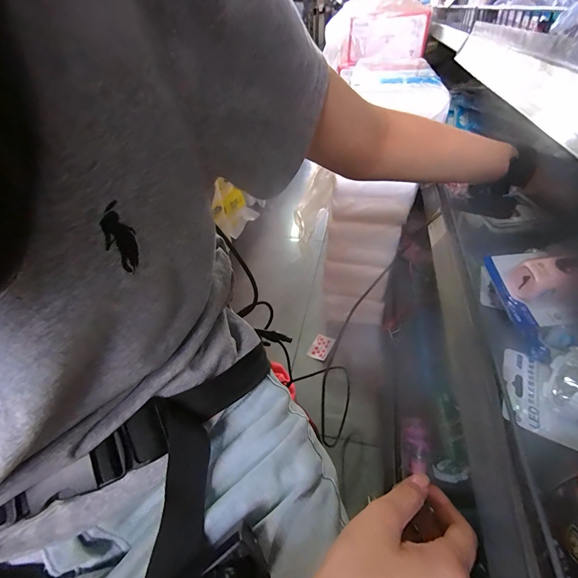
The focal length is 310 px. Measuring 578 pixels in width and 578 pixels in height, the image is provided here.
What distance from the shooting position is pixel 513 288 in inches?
13.77

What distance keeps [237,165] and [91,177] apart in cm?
9.4

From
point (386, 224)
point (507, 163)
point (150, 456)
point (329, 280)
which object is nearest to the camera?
point (150, 456)

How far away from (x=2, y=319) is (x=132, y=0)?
129 millimetres

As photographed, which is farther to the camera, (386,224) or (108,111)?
(386,224)

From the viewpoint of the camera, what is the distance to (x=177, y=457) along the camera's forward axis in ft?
0.668

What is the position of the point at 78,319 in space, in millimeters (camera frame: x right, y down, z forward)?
(-86, 13, 127)

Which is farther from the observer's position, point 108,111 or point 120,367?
point 120,367

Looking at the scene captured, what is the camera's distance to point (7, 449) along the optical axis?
0.129 metres

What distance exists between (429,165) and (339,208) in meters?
0.400

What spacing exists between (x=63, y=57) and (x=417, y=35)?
121.7 cm

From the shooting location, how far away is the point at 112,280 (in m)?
0.133

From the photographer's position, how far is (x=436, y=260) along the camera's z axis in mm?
519

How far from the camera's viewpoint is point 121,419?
197mm

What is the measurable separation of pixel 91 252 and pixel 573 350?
1.263ft

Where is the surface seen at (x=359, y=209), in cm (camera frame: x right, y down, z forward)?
(16.0, -18.1, 70.2)

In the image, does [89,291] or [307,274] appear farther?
[307,274]

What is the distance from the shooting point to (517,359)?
343 mm

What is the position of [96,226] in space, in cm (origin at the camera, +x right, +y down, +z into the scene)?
(-7.5, -2.4, 12.0)

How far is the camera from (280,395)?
11.89 inches

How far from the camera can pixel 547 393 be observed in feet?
1.013

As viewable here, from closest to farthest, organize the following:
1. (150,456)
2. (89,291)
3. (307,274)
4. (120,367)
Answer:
(89,291) → (120,367) → (150,456) → (307,274)

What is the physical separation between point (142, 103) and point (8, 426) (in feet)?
0.475
